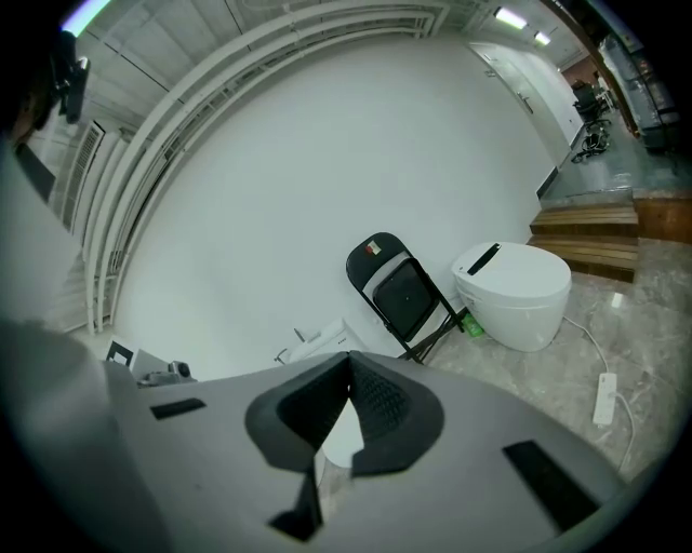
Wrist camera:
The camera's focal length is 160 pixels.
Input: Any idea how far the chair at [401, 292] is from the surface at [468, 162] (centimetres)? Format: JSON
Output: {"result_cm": 118.2}
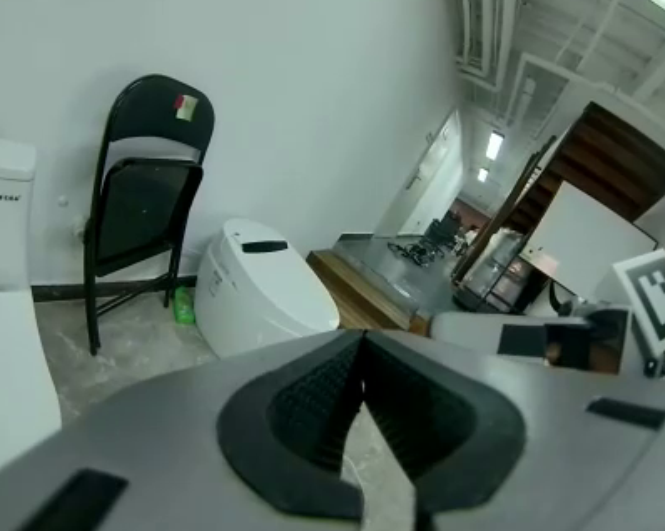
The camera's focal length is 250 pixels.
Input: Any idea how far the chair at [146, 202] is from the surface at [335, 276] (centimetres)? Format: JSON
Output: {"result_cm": 154.7}
